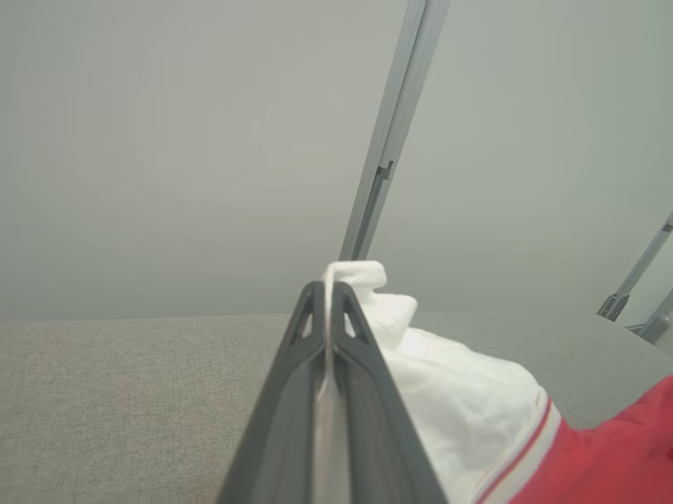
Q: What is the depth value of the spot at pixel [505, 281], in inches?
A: The spot at pixel [505, 281] sits about 36 in away.
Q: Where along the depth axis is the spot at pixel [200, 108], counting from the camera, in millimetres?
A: About 484 mm.
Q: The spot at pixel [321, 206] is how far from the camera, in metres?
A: 0.62 m from the camera.
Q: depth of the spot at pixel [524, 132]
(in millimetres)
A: Roughly 704 mm.
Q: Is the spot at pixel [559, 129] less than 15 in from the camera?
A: no
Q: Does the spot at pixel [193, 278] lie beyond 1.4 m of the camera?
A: no
